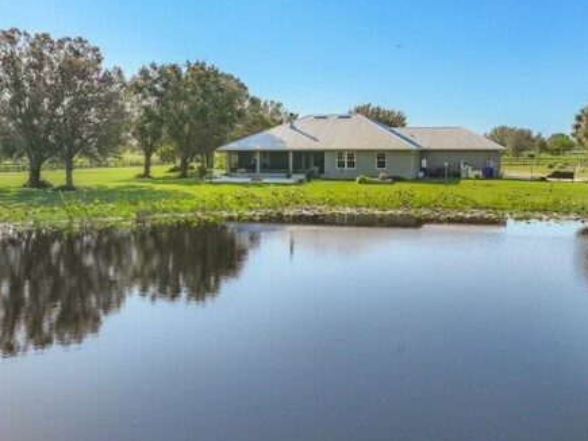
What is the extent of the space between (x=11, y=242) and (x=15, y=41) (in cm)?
2217

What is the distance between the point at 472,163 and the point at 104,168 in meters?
46.3

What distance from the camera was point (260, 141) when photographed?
4631 centimetres

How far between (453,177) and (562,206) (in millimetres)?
18563

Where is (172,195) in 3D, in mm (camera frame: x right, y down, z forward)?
(-7008, -1478, 33853)

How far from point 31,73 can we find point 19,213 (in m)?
15.4

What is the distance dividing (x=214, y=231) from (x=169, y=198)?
1036cm

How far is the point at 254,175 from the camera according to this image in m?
44.3

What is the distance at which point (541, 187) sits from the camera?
3806 cm

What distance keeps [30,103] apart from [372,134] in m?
24.9

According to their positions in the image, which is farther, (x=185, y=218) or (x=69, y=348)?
(x=185, y=218)

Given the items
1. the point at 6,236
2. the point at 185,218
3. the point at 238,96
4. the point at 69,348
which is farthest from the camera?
the point at 238,96

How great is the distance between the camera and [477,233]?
21805mm

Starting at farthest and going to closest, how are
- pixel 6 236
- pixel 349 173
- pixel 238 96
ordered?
1. pixel 238 96
2. pixel 349 173
3. pixel 6 236

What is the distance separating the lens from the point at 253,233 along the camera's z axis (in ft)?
73.4

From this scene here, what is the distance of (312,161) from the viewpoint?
46253 millimetres

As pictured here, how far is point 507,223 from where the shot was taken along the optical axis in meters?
24.3

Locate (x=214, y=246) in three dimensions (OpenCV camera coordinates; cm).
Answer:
(-267, 86, 1976)

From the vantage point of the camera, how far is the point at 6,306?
12.9 m

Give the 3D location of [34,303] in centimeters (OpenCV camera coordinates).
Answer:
(-569, 181, 1311)

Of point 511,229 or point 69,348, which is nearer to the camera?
point 69,348

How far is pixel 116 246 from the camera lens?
19663 mm

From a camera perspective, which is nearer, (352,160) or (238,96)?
(352,160)
